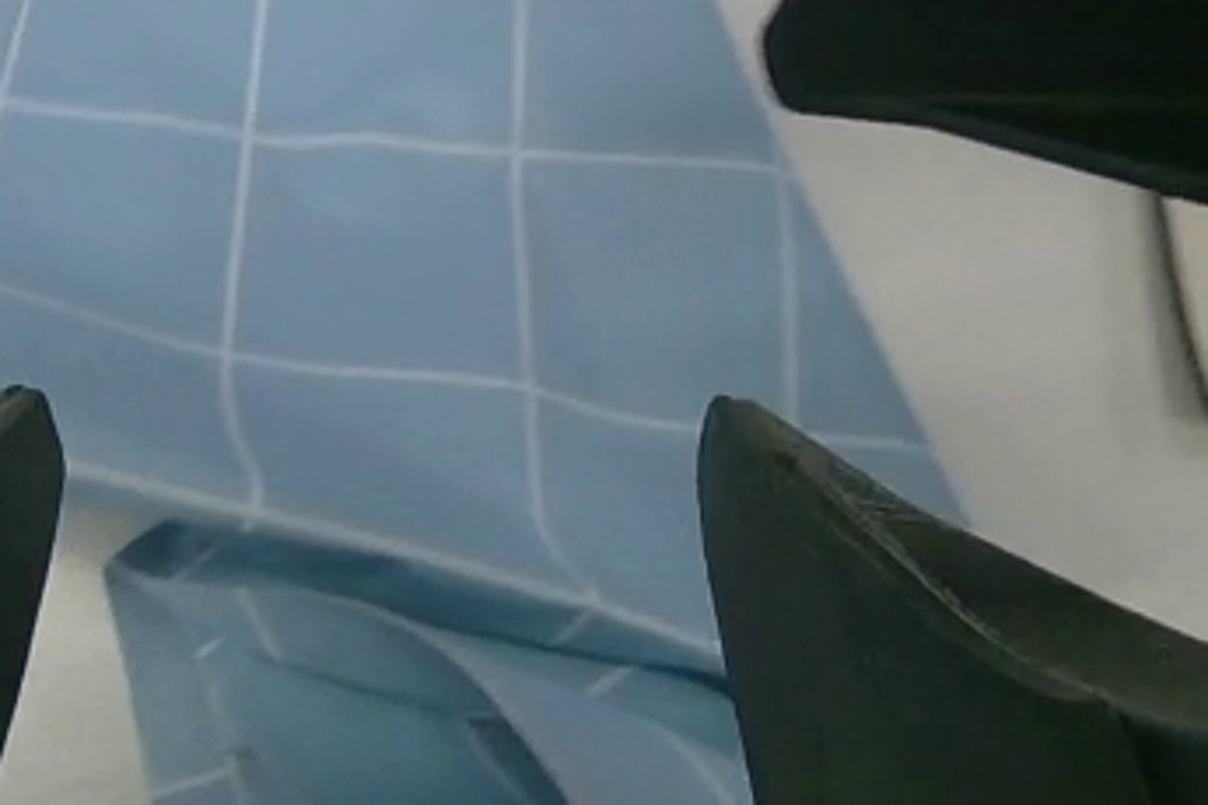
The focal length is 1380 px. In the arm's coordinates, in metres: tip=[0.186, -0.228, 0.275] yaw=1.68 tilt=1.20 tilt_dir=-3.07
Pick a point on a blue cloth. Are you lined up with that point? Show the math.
Blue cloth: at (379, 215)
Going straight down, the gripper lands at: (328, 550)
Gap right in the image ≈ 0.016 m
Gap up in the image ≈ 0.114 m
Image right, in the arm's axes = (cos(yaw), sin(yaw)) = (cos(1.68), sin(1.68)) = (-0.109, 0.994)
Image up, in the arm's axes = (-sin(yaw), cos(yaw)) = (-0.994, -0.109)
Move = gap right * image right + gap up * image up = 0.016 * (-0.109, 0.994) + 0.114 * (-0.994, -0.109) = (-0.115, 0.003) m
New position = tip + move = (0.186, -0.228) + (-0.115, 0.003) = (0.071, -0.225) m
Distance to move = sqrt((-0.115)^2 + 0.003^2) = 0.115 m
Lined up (within 0.02 m)? 0.115 >= 0.02, so no
